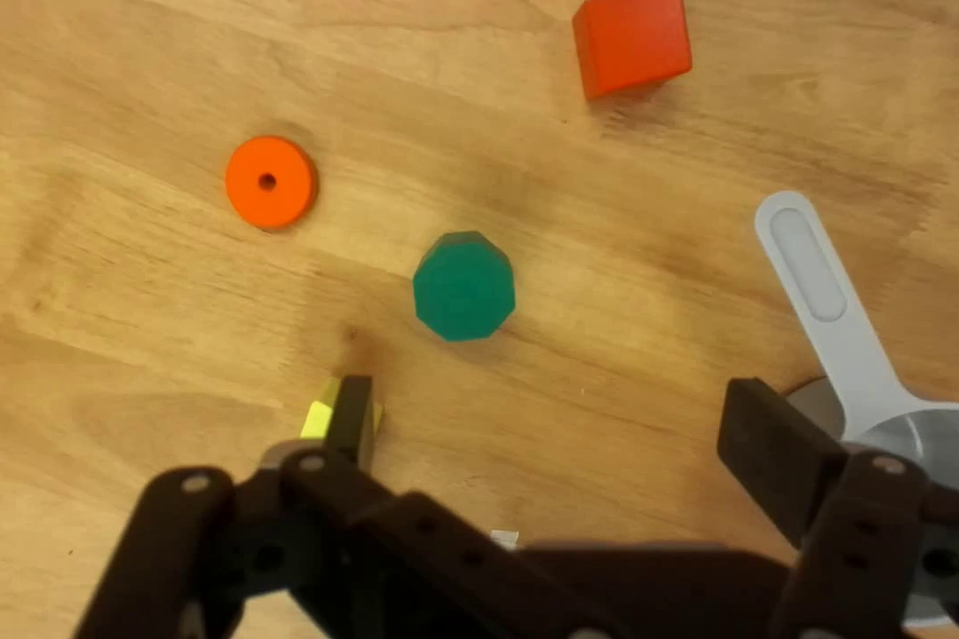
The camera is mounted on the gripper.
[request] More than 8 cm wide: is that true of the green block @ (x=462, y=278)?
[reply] No.
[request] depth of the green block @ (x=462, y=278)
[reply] 23.5 cm.
